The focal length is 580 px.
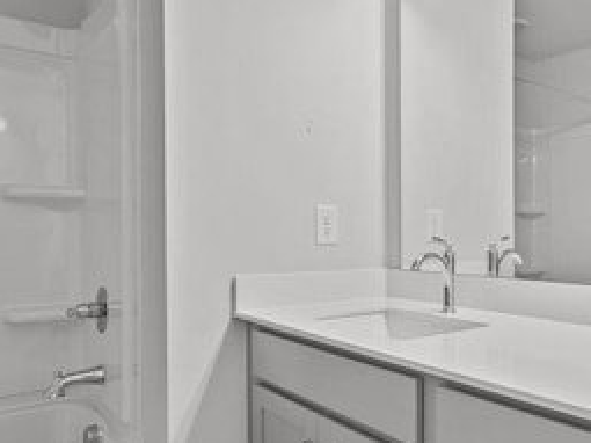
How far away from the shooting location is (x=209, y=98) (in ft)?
5.65

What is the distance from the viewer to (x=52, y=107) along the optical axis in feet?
8.17

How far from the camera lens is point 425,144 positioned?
186 centimetres

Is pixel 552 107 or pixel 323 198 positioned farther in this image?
pixel 323 198

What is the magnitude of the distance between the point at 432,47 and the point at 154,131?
35.0 inches

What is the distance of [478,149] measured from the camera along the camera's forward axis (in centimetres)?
169

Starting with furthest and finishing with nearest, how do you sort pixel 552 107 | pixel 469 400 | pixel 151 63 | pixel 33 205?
pixel 33 205 > pixel 151 63 > pixel 552 107 > pixel 469 400

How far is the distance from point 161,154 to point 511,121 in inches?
38.2

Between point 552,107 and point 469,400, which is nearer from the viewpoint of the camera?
point 469,400

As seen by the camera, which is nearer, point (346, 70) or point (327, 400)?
point (327, 400)

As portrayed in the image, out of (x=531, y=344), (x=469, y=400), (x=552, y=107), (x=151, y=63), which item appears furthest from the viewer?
(x=151, y=63)

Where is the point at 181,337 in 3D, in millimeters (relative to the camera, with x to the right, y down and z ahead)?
(-282, 320, 1670)

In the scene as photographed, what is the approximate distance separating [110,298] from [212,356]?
505mm

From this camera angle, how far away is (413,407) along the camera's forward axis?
3.37ft

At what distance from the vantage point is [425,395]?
102 cm

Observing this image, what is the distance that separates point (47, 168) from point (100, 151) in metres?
0.42

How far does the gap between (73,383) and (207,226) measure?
0.78m

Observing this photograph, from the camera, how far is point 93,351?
2.28 m

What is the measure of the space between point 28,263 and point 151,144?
3.21 ft

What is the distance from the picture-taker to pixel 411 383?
1.04 meters

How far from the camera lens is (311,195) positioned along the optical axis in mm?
1877

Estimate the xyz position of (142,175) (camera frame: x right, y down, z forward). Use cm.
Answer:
(-41, -13, 183)

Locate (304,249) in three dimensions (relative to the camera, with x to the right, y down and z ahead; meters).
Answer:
(0.05, 0.09, 1.86)
